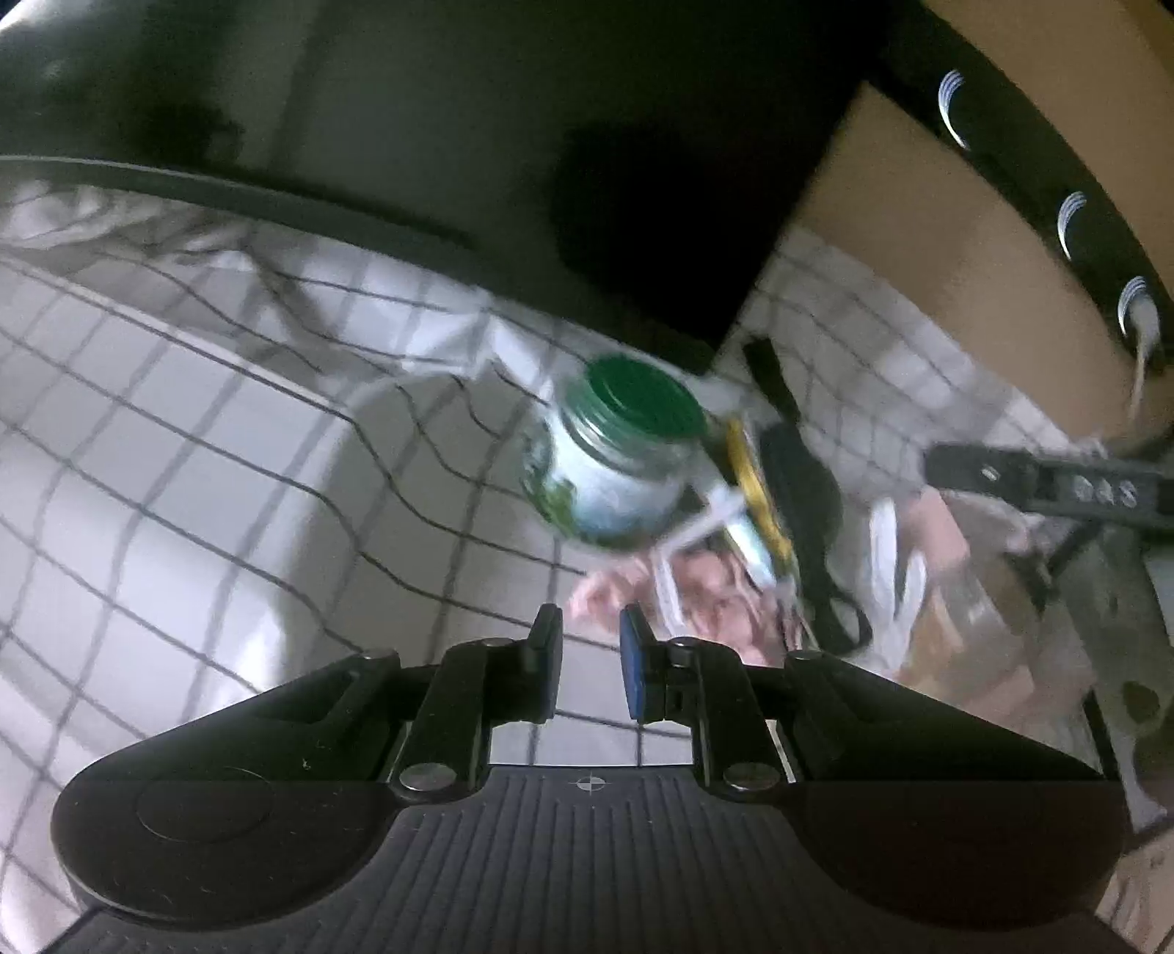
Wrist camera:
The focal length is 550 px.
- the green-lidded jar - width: 80 mm
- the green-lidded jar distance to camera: 244 mm
